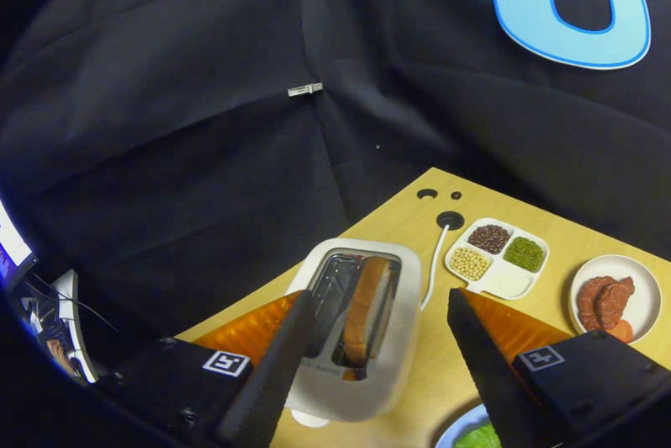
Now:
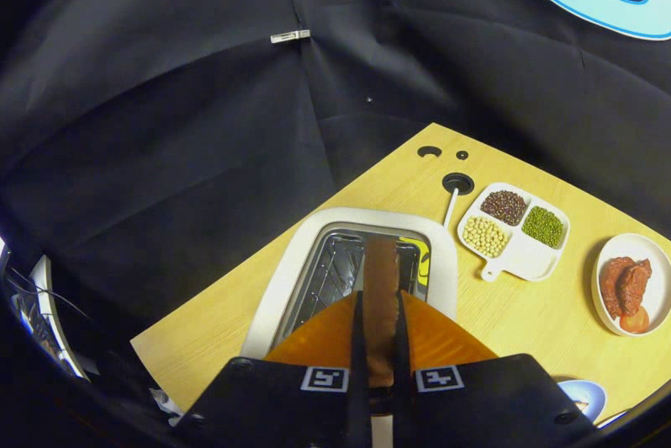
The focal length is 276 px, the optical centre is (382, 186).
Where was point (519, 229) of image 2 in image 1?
[500, 256]
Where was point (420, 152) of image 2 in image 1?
[419, 194]
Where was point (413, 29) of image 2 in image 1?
[410, 83]
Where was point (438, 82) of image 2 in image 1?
[436, 129]
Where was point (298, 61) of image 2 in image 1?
[313, 112]
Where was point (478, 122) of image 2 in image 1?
[473, 165]
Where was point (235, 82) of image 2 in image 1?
[258, 131]
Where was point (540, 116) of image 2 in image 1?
[523, 156]
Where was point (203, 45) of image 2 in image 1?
[228, 97]
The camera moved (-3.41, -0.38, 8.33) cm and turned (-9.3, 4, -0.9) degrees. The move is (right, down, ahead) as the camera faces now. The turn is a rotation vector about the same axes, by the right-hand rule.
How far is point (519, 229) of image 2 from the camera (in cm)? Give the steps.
In image 1: (500, 256)
Lens distortion: too large to triangulate
Depth ~ 35.3 cm
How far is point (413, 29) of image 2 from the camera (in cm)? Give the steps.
In image 1: (410, 83)
Lens distortion: too large to triangulate
Depth ~ 50.1 cm
